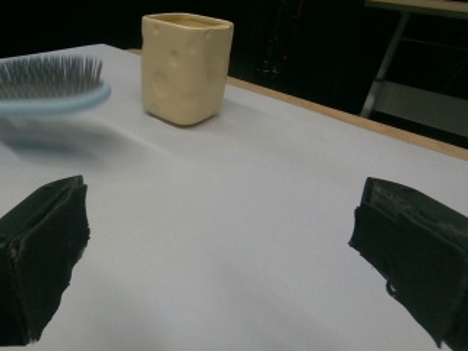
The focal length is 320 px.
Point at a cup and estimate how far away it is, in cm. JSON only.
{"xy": [187, 40], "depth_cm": 31.6}
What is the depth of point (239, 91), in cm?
49.8
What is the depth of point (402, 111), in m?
1.512
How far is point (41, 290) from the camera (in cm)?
6.9
